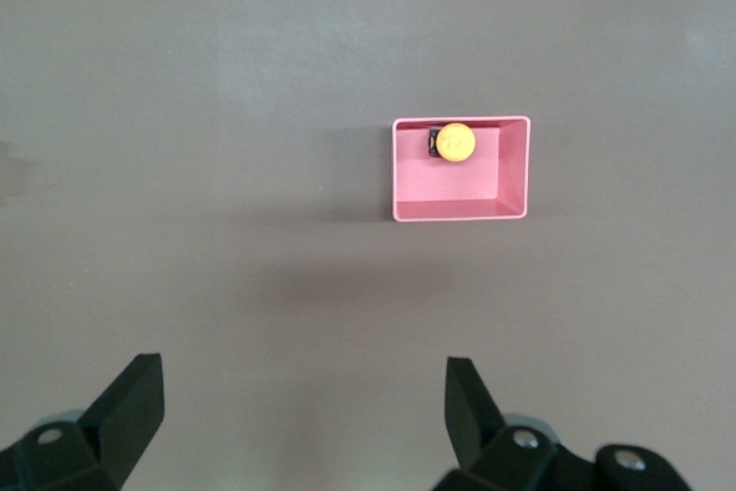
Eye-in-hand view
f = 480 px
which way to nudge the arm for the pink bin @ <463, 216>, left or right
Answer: Right.
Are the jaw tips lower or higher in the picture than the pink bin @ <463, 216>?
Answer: Lower.
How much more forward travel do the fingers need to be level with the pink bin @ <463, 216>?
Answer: 360 mm.
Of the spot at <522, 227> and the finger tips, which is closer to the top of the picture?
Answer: The spot at <522, 227>.
